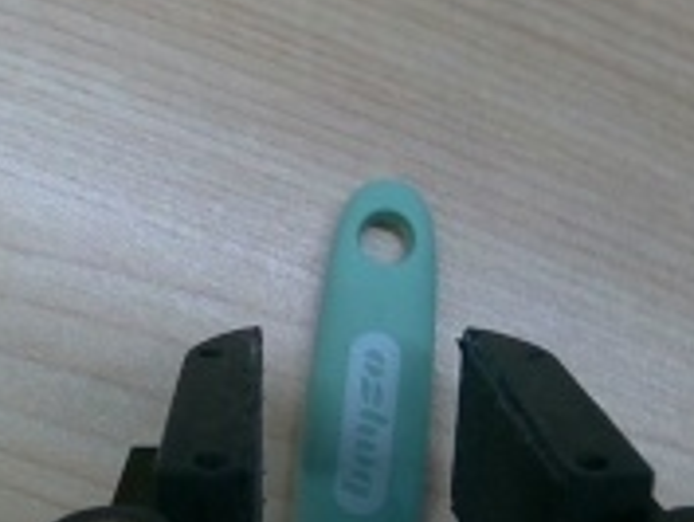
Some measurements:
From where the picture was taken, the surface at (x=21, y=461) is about 11.9 centimeters away.
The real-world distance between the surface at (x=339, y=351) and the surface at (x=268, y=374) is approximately 2.6 centimeters.
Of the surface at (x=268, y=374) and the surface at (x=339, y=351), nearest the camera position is the surface at (x=339, y=351).
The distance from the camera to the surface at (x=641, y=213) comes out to 13.2 centimeters.
